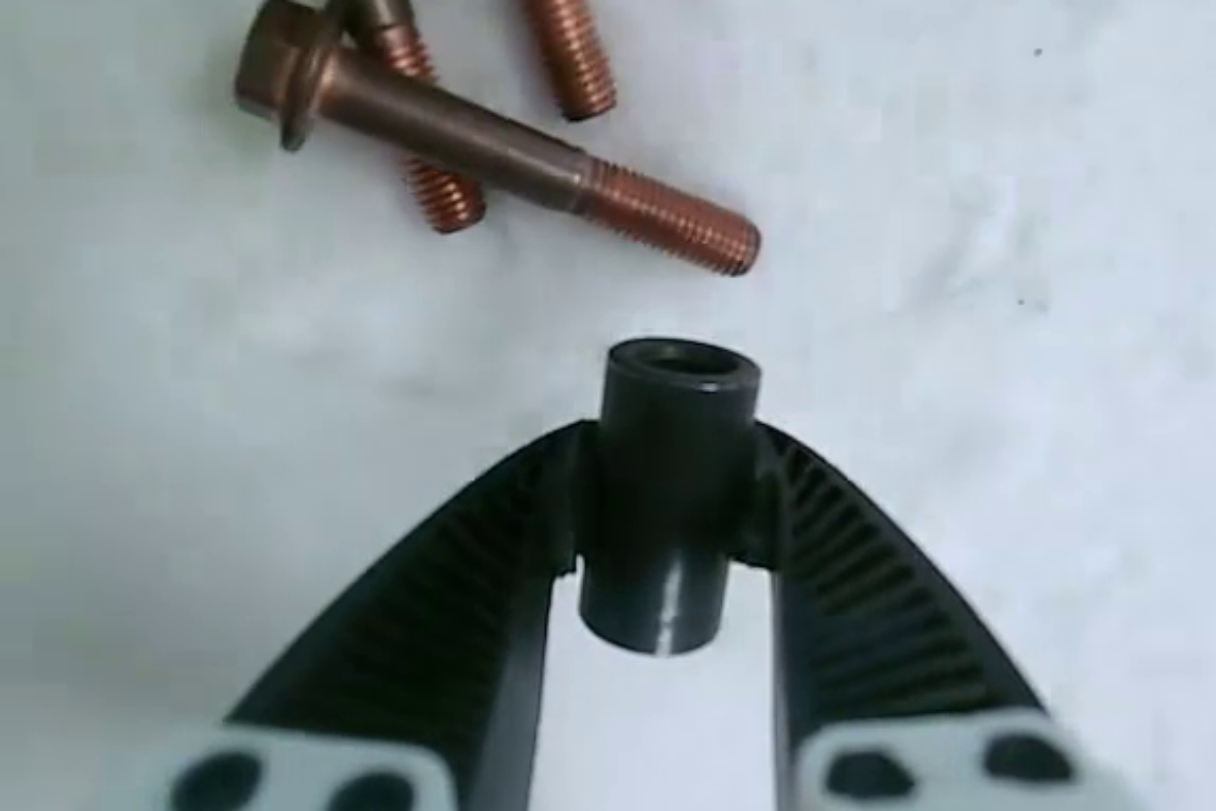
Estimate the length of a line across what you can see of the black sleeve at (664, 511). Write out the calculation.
Real size ≈ 4.1 cm
Opposite edges: (641, 650), (693, 341)
Size in pixels = √((693 − 641)² + (650 − 341)²) = 313 px
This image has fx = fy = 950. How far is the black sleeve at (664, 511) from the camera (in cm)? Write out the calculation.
Distance from the camera = focal length × real size / size in pixels = 950 × 4.1 / 313 = 12.4 cm
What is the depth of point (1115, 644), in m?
0.176
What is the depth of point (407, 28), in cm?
13.6
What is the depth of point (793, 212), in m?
0.150
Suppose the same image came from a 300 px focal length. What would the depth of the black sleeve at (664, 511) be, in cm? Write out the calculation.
Distance from the camera = focal length × real size / size in pixels = 300 × 4.1 / 313 = 3.9 cm
